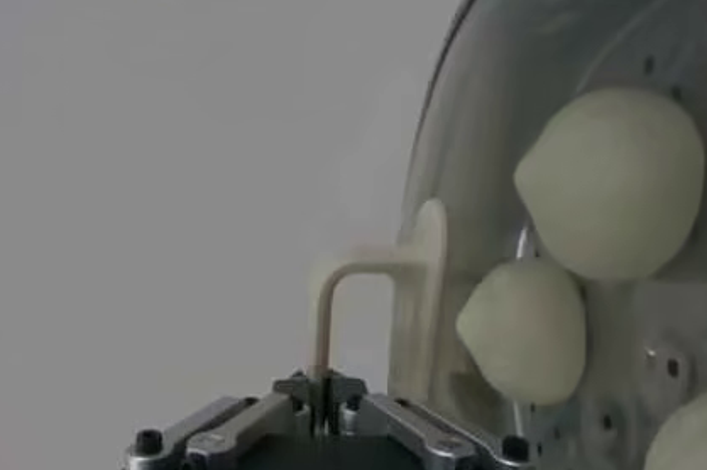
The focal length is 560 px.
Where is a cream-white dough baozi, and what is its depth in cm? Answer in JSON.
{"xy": [609, 168], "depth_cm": 19.7}
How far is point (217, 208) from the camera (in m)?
0.51
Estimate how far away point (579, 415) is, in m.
0.27
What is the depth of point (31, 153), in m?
0.49
